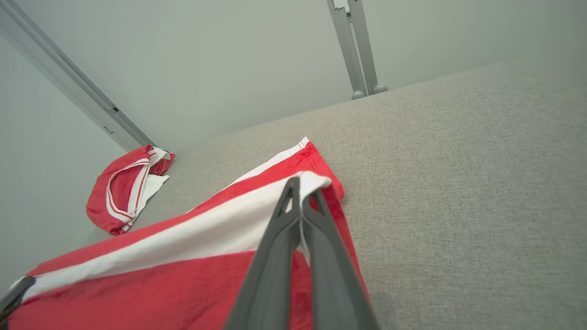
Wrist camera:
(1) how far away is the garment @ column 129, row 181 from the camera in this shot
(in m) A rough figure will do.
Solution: approximately 0.48 m
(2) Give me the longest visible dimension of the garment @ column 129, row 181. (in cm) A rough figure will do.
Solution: approximately 20 cm
